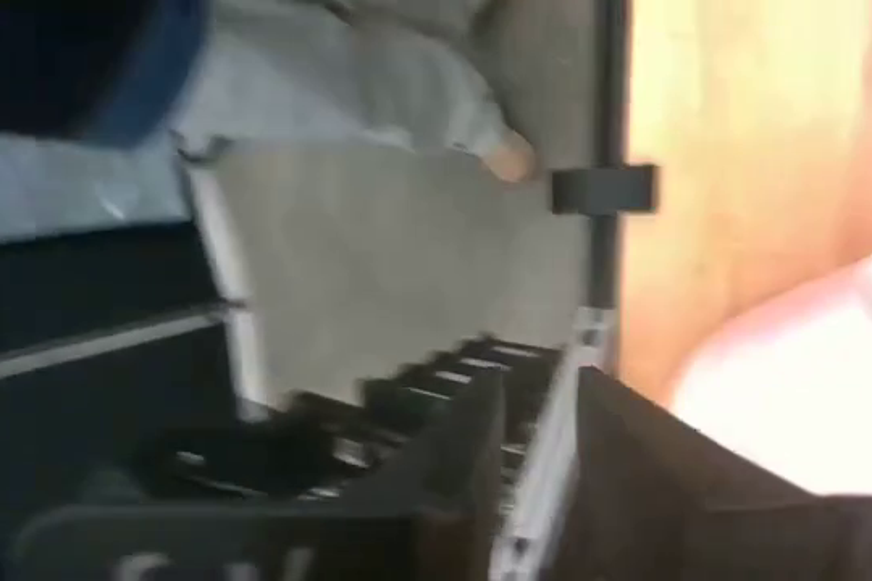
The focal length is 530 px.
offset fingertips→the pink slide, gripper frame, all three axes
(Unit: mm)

right: 154 / down: 69 / forward: 116

